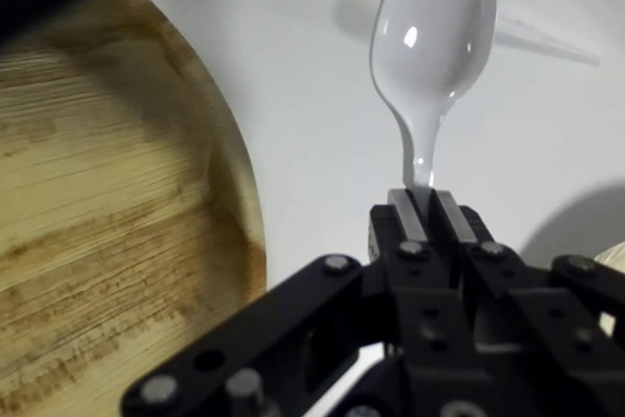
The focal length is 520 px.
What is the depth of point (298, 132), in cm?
22.8
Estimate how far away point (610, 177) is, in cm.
29.6
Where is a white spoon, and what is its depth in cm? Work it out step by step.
Location: (436, 10)
Edge pixels: (372, 35), (484, 65)
Apparent size = sqrt((484 - 372)^2 + (65 - 35)^2) = 116 px
Physical size: about 3.8 cm
Distance = focal length * physical size / apparent size = 520 * 3.8 / 116 = 17.0 cm
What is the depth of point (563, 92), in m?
0.282
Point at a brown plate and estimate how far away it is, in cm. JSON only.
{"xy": [234, 193], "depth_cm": 19.1}
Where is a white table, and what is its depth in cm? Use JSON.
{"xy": [326, 140], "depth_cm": 23.3}
